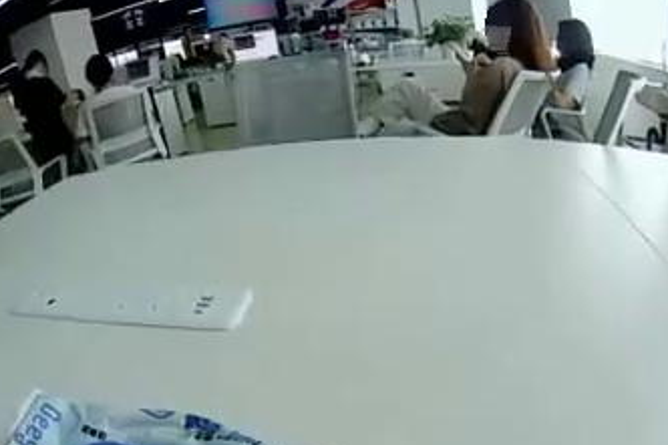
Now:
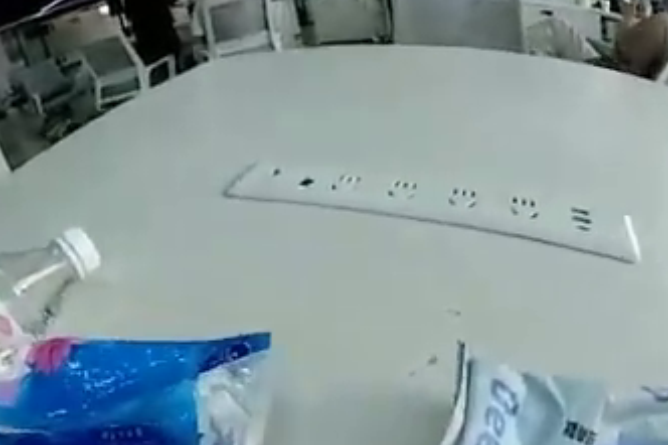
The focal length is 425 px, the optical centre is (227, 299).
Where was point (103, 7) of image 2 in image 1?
[9, 97]
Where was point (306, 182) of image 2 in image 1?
[51, 301]
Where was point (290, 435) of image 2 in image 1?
out of view
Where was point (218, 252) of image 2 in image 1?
out of view
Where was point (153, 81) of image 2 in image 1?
[46, 182]
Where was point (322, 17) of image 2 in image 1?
[210, 100]
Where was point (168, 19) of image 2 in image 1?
[59, 117]
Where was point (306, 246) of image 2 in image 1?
[32, 345]
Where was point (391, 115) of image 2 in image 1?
[136, 238]
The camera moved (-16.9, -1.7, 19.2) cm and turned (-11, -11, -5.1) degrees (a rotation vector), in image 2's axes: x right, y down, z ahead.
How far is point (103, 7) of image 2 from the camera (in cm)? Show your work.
In image 1: (9, 97)
Lens distortion: too large to triangulate
Depth by eye ≈ 444.1 cm
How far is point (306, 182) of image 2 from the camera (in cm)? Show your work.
In image 1: (51, 301)
Lens distortion: too large to triangulate
Depth by eye ≈ 30.8 cm
